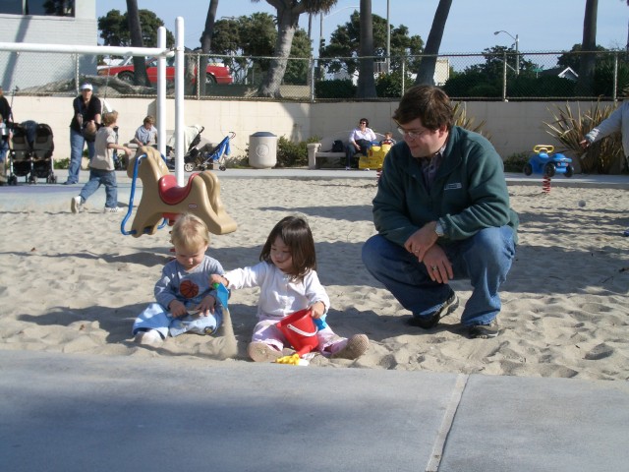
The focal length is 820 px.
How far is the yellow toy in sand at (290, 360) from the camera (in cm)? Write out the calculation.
Edge pixels: (275, 360), (309, 361)
Actual size: about 18.3 cm
Size in pixels = sqrt((309 - 275)^2 + (361 - 360)^2) = 34 px
Distance from the camera = focal length * actual size / size in pixels = 820 * 18.3 / 34 = 441.4 cm
